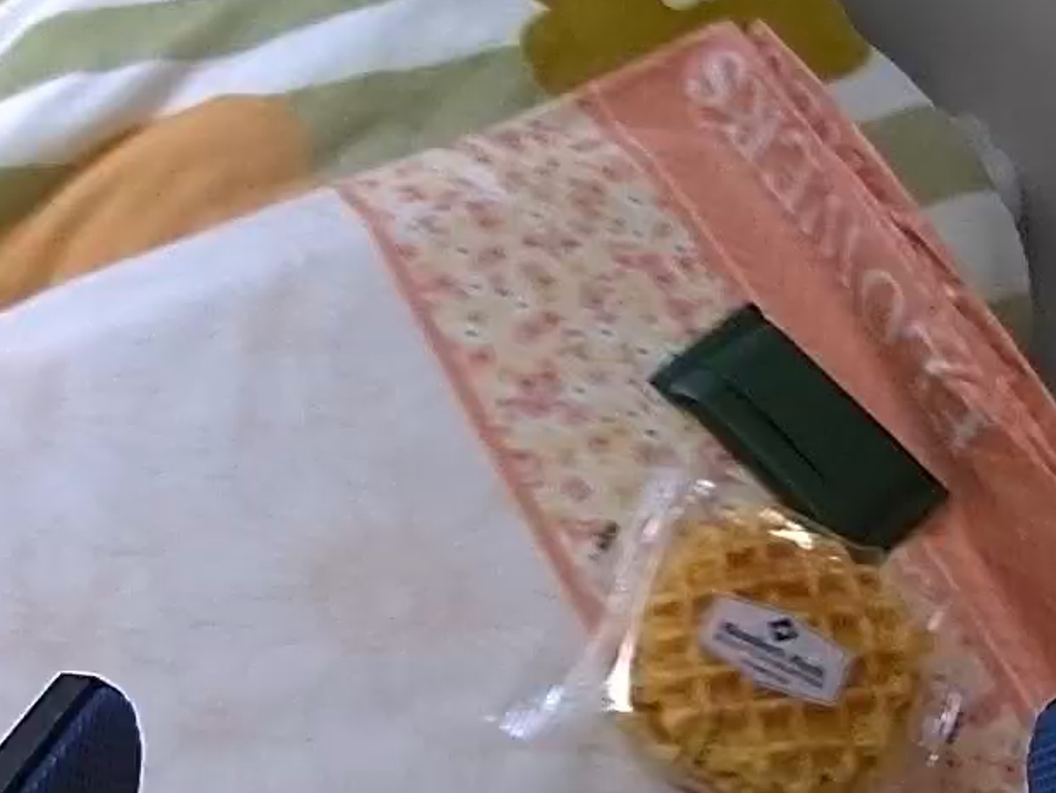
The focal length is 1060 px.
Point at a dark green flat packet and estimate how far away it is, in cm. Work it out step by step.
Location: (797, 425)
Opposite edges: (697, 340), (908, 537)
Apparent span = sqrt((908 - 697)^2 + (537 - 340)^2) = 289 px
Physical span ≈ 9.6 cm
Distance from the camera = focal length * physical span / apparent span = 1060 * 9.6 / 289 = 35.2 cm
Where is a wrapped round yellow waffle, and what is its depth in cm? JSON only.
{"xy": [771, 671], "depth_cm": 27.2}
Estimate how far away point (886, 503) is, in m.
0.333
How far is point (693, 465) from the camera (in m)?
0.334
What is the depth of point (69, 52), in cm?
60.4
